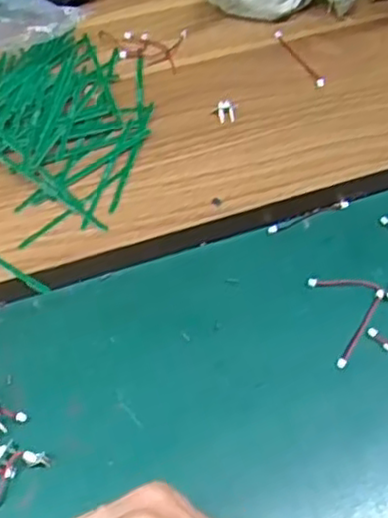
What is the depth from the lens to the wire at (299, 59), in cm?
48.6
